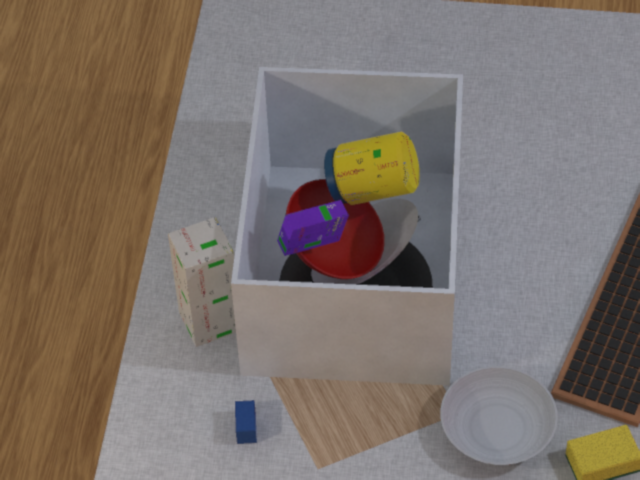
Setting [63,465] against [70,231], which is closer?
[63,465]

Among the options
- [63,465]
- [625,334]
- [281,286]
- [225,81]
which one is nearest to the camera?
[281,286]

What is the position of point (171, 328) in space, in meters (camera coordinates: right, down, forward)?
(-0.217, 0.130, 2.759)

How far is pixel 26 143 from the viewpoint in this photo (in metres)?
3.983

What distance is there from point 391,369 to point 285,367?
151 mm

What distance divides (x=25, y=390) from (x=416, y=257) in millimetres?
1089

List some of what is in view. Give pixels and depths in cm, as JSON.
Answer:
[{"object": "jar", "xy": [372, 169], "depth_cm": 265.9}, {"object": "block", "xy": [245, 422], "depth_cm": 261.5}]

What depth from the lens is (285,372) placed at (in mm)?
2689

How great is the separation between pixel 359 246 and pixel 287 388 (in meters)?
0.239

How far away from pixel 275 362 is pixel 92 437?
3.109 ft

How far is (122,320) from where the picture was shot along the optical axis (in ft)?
12.108

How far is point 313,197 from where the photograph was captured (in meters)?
2.753

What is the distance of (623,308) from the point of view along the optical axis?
8.989ft

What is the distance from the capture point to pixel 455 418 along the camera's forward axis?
2633 mm

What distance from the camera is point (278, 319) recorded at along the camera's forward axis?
2589 mm

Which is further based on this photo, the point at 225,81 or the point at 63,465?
the point at 63,465

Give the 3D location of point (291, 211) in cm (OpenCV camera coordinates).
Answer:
(-4.1, -4.1, 271.8)

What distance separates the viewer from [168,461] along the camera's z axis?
261.8cm
